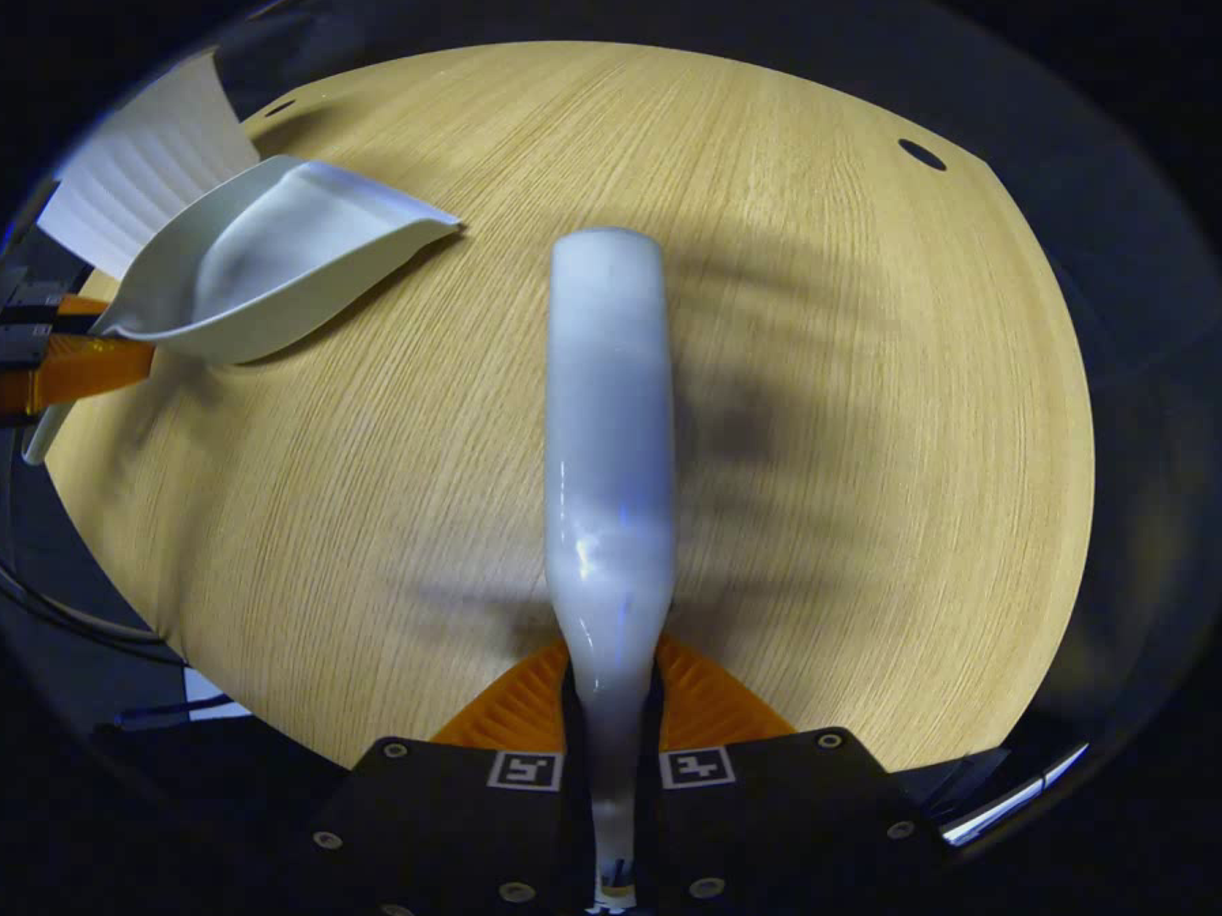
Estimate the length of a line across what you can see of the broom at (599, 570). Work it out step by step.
Physical size ~ 3.5 cm
Edges: (546, 570), (674, 570)
Size in pixels = 674 - 546 = 128 px
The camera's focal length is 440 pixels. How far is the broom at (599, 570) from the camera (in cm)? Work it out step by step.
Depth = focal length * physical size / size in pixels = 440 * 3.5 / 128 = 12.0 cm
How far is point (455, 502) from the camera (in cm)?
15.5
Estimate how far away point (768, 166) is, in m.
0.197
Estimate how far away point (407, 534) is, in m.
0.153
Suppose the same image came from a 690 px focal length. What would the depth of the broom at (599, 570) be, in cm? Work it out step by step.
Depth = focal length * physical size / size in pixels = 690 * 3.5 / 128 = 18.9 cm
